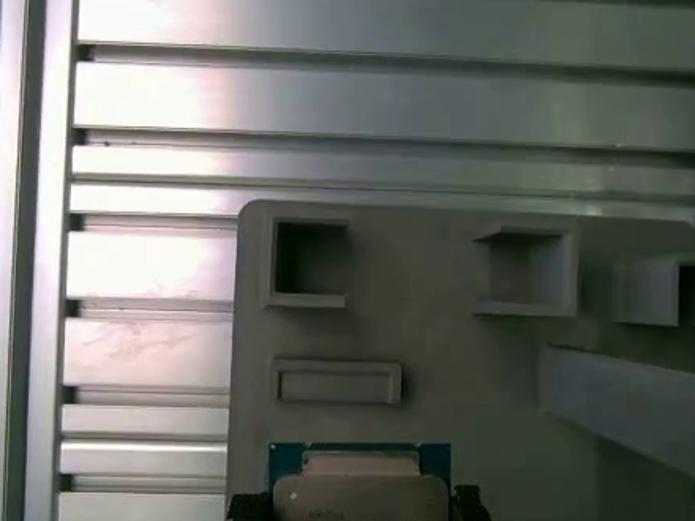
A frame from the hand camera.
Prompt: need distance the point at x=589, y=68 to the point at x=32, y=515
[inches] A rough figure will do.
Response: 13 inches

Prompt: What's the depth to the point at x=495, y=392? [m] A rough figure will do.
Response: 0.29 meters

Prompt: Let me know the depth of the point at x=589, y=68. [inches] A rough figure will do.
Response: 12 inches

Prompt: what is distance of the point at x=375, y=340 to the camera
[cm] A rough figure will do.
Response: 29 centimeters

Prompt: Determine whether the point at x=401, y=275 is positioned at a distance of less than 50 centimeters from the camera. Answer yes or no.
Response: yes

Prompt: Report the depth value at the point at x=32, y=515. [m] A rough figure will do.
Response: 0.27 meters

